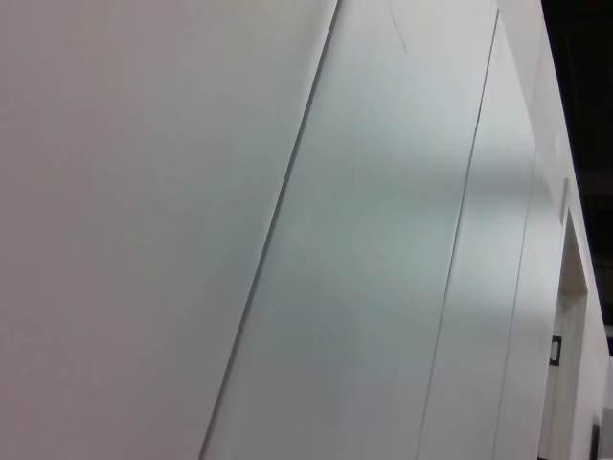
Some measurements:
Check which of pixel (453, 135) and pixel (17, 57) is farther from the camera. Answer in JSON.
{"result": "pixel (453, 135)"}
From this vantage point, how far off is pixel (397, 20), in cm? Answer in JSON.
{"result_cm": 55.2}
How far is pixel (397, 20) away from pixel (143, 134), in cm? Answer in JSON.
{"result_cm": 34.1}
From where the camera sits, does pixel (260, 370) lie nearer than pixel (102, 96)? Answer in JSON.
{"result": false}
Find the depth of pixel (143, 134). [cm] Answer in JSON.
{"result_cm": 29.8}
Give the depth of pixel (124, 154) relative to the camera. [cm] Answer in JSON.
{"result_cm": 28.9}
